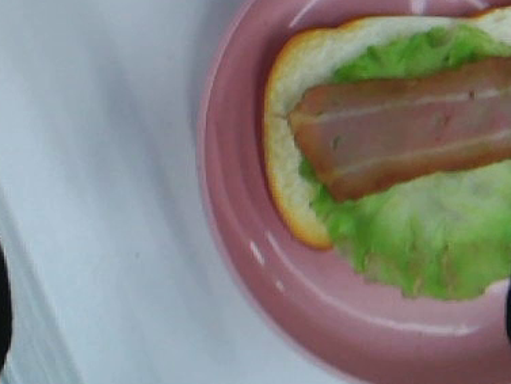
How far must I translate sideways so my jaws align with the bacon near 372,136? 1.9 inches to the right.
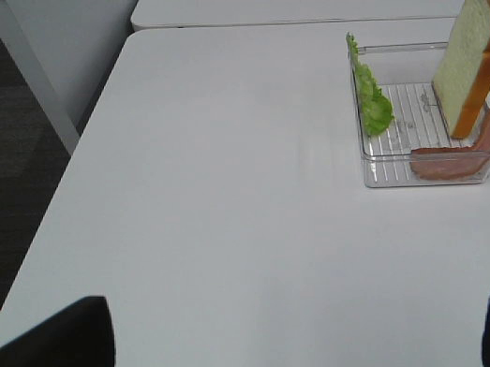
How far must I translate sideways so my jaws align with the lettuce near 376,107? 3.7 inches to the right.
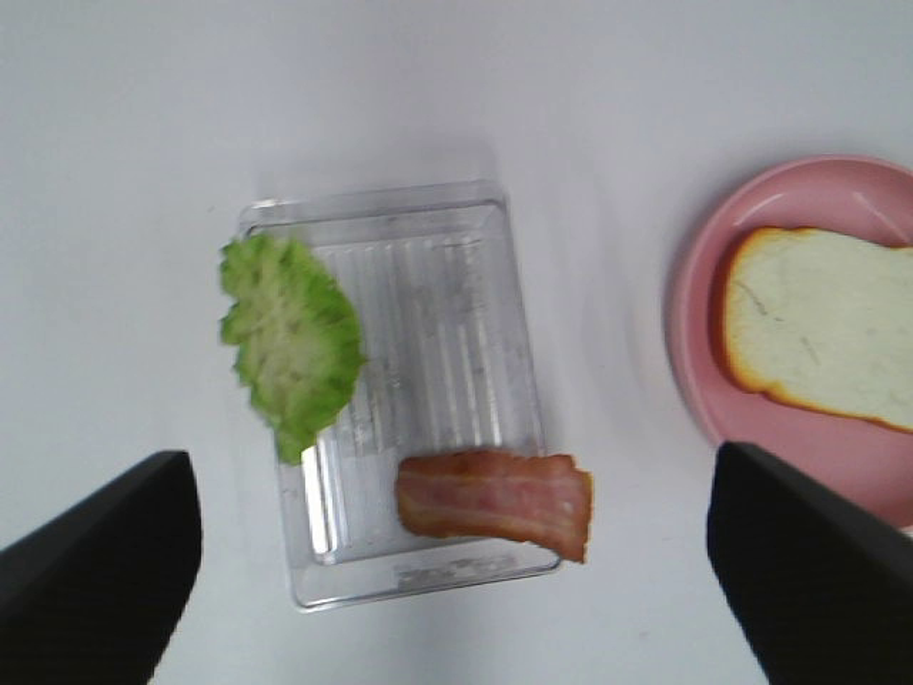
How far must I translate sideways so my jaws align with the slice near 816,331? 8.0 inches to the right.
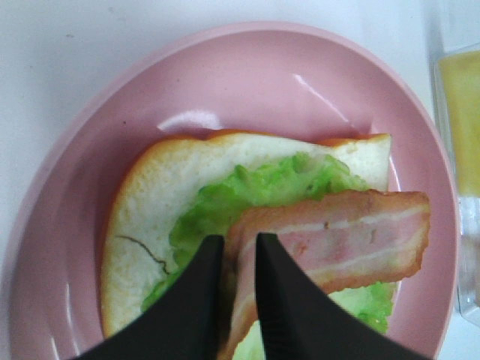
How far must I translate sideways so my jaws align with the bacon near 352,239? 2.0 inches to the right.
